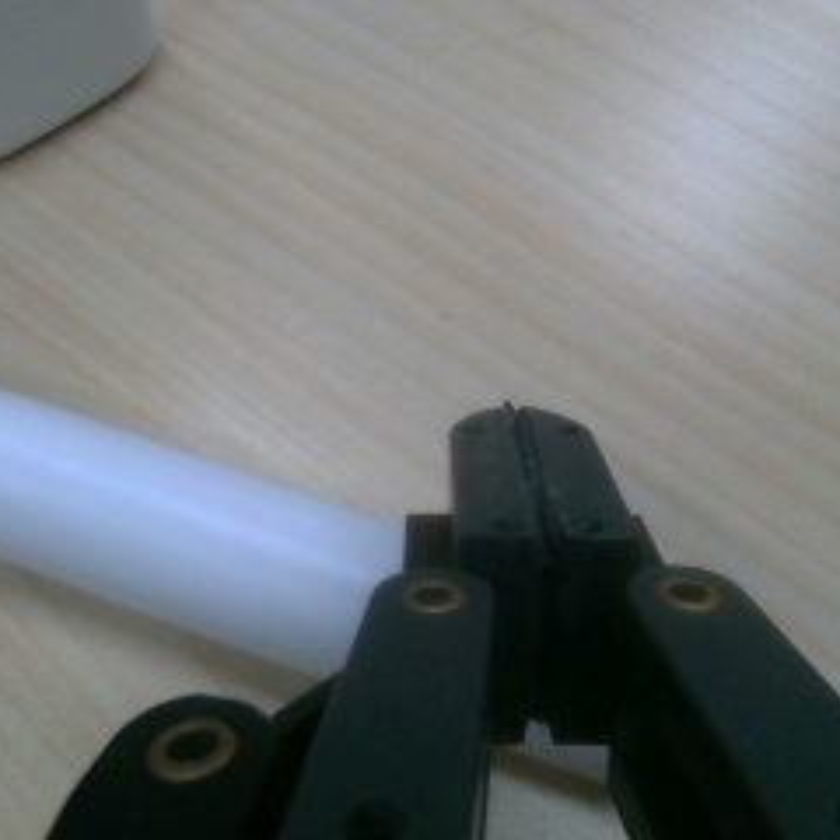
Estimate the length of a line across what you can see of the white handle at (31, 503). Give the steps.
Physical size ≈ 2.5 cm
Endpoints: (13, 560), (62, 411)
Apparent size = √((62 - 13)² + (560 - 411)²) = 157 px
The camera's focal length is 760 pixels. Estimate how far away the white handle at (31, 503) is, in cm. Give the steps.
Depth = focal length · physical size / apparent size = 760 · 2.5 / 157 = 12.1 cm
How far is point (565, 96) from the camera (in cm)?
19.3
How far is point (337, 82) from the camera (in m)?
0.19
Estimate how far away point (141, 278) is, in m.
0.16
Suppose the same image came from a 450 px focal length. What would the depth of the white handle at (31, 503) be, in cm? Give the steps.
Depth = focal length · physical size / apparent size = 450 · 2.5 / 157 = 7.2 cm
